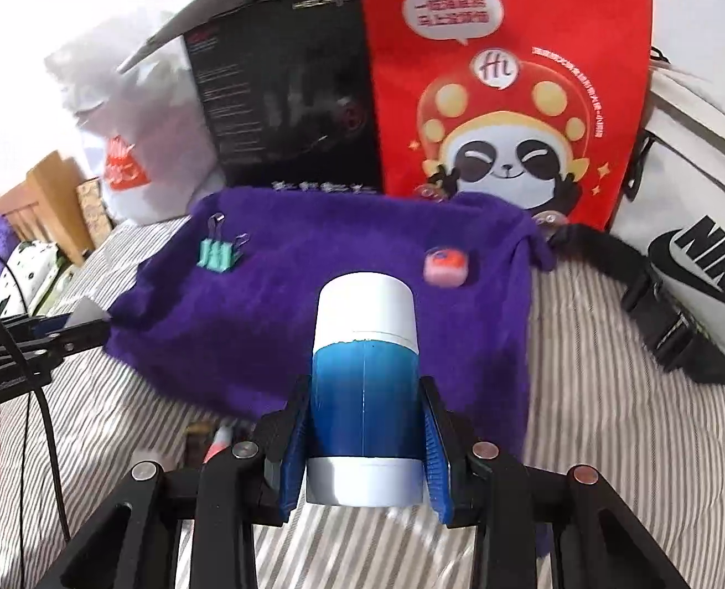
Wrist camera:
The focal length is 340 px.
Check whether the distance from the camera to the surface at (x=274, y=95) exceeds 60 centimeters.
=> no
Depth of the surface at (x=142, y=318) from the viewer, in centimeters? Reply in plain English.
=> The surface at (x=142, y=318) appears at a camera distance of 26.8 centimeters.
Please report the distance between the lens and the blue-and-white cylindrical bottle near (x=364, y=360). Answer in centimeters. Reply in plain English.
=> From the viewpoint of this photo, the blue-and-white cylindrical bottle near (x=364, y=360) is 9.7 centimeters away.
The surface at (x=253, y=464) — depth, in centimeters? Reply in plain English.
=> The surface at (x=253, y=464) appears at a camera distance of 7.0 centimeters.
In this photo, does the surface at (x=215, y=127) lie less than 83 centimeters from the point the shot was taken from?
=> yes
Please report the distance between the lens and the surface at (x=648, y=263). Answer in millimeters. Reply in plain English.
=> The surface at (x=648, y=263) is at a depth of 213 millimeters.
